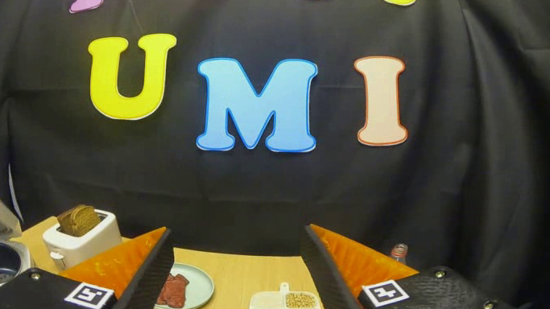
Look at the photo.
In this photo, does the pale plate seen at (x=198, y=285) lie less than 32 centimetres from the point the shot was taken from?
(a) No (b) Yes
(a) No
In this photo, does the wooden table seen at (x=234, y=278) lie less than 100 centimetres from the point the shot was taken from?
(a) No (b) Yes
(b) Yes
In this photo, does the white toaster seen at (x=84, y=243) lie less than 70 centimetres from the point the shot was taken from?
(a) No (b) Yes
(b) Yes
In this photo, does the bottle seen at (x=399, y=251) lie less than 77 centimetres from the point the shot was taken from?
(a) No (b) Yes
(b) Yes
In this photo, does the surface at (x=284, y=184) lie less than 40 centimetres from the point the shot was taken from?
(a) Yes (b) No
(b) No
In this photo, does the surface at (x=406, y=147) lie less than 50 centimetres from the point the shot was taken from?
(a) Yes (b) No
(b) No
